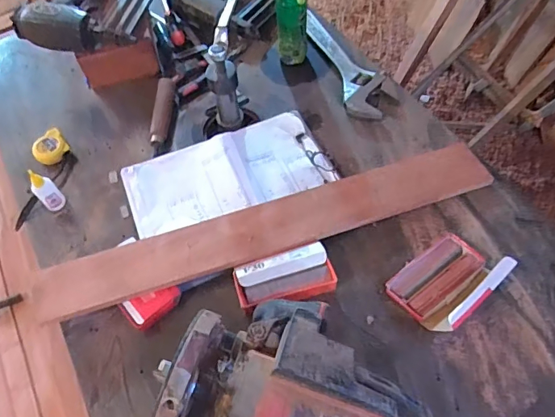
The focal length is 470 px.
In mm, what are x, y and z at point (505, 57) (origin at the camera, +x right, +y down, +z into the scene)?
(706, -468, 1509)

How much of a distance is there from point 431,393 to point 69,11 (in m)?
0.818

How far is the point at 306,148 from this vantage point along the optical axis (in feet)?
2.538

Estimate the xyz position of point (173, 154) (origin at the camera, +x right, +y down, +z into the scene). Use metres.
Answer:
(-0.176, -0.091, 0.779)

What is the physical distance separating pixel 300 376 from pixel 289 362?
18 mm

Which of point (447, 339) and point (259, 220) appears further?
point (259, 220)

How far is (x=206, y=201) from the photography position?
73.3cm

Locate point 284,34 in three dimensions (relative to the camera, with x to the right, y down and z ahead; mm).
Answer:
(11, -309, 833)

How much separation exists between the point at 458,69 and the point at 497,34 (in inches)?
6.18

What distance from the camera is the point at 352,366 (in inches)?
19.72

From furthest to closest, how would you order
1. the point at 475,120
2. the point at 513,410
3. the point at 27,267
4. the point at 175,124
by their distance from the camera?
1. the point at 475,120
2. the point at 175,124
3. the point at 27,267
4. the point at 513,410

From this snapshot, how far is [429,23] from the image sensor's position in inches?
59.00

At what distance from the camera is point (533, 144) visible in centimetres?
153.7

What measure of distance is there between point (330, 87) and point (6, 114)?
24.72 inches

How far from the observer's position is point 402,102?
832mm

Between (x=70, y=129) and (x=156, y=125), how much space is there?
0.599 ft

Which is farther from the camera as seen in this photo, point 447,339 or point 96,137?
point 96,137

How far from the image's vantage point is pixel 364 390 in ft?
1.594

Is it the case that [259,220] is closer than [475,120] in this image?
Yes

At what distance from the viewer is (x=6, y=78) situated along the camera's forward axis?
0.924 m

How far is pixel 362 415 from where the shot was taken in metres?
0.486

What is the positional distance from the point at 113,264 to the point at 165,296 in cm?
8.9

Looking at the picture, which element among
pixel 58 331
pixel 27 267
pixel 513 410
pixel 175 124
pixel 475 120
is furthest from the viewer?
pixel 475 120
